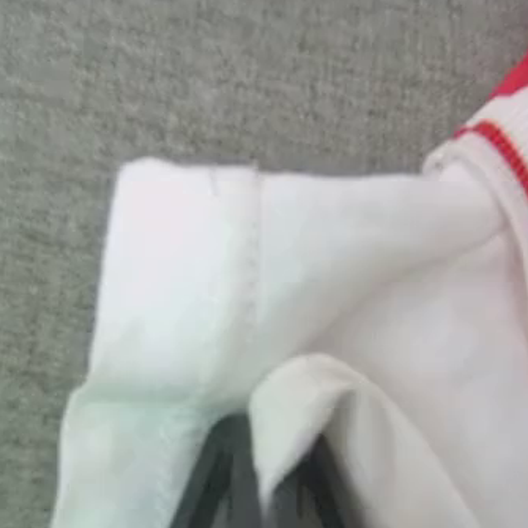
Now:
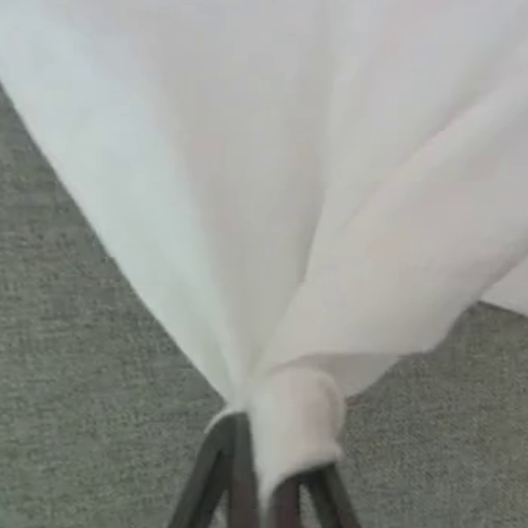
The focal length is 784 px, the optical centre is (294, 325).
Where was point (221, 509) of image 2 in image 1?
on the gripper
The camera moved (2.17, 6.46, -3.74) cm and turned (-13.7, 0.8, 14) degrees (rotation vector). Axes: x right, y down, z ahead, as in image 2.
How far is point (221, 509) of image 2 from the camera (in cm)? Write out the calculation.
Same point in image 1: it moves with the camera, so can't triangulate
Estimated depth: about 8.6 cm
